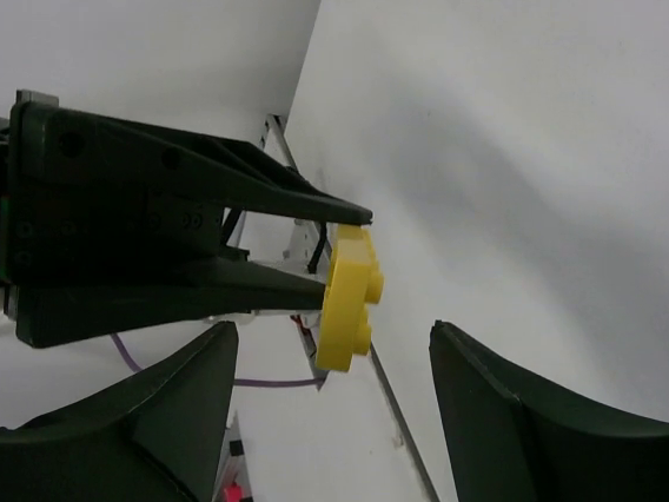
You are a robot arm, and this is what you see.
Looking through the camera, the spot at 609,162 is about 241 mm away.
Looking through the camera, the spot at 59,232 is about 163 mm away.
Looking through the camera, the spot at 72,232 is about 167 mm away.
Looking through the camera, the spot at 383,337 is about 439 mm away.
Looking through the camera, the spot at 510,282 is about 299 mm away.
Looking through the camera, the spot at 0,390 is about 967 mm away.
